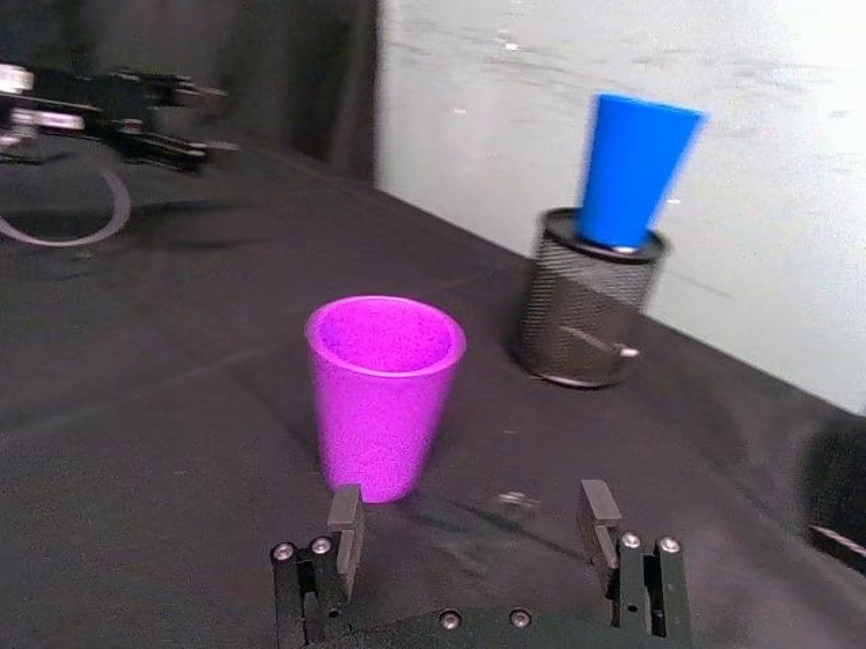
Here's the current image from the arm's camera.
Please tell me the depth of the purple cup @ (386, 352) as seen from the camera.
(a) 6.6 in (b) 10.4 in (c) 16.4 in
b
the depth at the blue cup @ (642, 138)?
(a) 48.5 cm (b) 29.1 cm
b
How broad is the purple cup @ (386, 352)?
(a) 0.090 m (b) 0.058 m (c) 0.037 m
b
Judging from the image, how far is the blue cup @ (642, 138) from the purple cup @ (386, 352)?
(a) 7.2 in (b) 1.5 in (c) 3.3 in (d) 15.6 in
a
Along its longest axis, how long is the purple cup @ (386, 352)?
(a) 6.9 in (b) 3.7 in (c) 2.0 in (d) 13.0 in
b
